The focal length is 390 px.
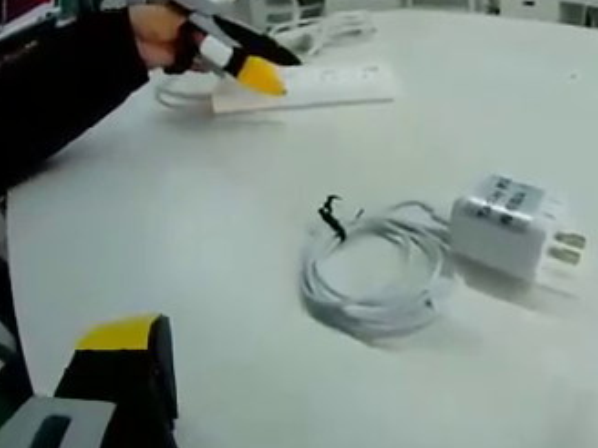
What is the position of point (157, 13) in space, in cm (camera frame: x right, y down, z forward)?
(-16.2, -20.7, 34.5)

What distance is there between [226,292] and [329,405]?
0.083 metres

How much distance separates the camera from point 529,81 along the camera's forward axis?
1.322 feet

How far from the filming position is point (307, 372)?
0.151m

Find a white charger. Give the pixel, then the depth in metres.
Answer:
(513, 226), 0.151 metres

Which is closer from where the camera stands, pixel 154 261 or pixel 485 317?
pixel 485 317

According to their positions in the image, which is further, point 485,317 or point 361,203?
point 361,203

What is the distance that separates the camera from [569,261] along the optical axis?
0.489 ft

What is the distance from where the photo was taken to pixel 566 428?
10.0cm

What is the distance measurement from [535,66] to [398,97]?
0.805ft

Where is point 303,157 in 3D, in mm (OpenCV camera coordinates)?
(3, -54, 314)

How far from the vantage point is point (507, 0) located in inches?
72.30

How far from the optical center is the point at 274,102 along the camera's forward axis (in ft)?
1.361

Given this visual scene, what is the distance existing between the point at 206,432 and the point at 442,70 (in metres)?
0.506

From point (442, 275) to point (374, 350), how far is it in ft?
0.170

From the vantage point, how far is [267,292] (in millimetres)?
193

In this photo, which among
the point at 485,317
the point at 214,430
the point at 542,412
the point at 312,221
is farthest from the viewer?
the point at 312,221

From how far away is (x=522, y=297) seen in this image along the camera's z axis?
158 mm
